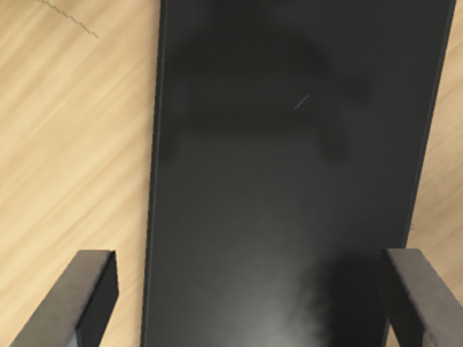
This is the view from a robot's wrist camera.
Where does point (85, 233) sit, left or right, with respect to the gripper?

Pretty sure it's left.

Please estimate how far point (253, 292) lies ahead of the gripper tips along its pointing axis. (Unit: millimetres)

Still 38 mm.

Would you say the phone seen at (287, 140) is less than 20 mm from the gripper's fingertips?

no

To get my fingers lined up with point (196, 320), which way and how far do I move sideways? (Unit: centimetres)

Maybe 1.4 cm to the left.

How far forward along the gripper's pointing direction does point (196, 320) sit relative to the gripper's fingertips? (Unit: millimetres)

That'd be 38 mm.

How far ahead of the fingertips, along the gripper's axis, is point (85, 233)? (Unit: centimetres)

4.6 cm or so.

